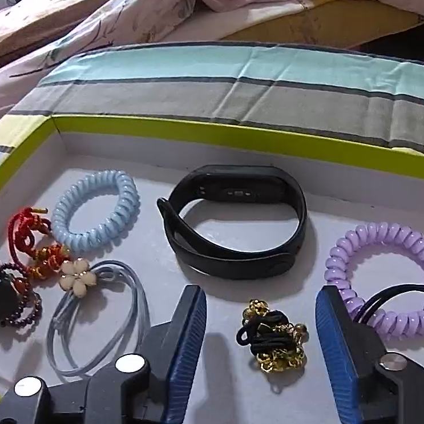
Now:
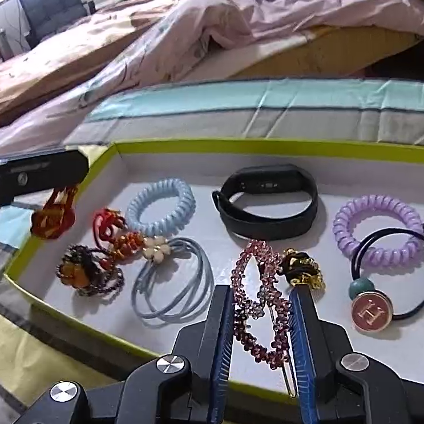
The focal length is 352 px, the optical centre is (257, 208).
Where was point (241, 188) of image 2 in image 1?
[199, 194]
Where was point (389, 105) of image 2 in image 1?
[405, 92]
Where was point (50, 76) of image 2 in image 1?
[22, 31]
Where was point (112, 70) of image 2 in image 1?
[85, 26]
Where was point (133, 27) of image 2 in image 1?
out of view
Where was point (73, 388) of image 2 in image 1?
on the gripper
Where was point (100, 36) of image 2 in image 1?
out of view
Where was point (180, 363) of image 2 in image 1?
on the gripper
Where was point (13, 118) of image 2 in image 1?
out of view
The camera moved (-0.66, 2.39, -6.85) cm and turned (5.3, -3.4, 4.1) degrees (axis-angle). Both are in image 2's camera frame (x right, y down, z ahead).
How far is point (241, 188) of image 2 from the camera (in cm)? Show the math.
Same point in image 1: (199, 194)
Lens distortion: small
Without the rotation = (199, 194) rotated by (-5.3, 3.4, -4.1) degrees = (221, 230)
Parallax in y = 230 - 188 = 42 px
Pixels from centre = 230 - 208 = 22 px
Depth = (focal length * move down - pixels from centre * move ahead) / parallax = (352 * 2.39 - 22 * (-6.85)) / 42 = (841.28 - (-150.7)) / 42 = 991.98 / 42 = 23.6 cm
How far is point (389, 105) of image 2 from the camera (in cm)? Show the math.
Same point in image 1: (405, 92)
Lens distortion: too large to triangulate
Depth ≈ 29.2 cm
